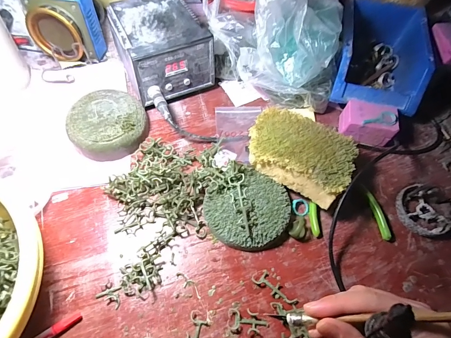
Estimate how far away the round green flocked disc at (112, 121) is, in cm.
40.2
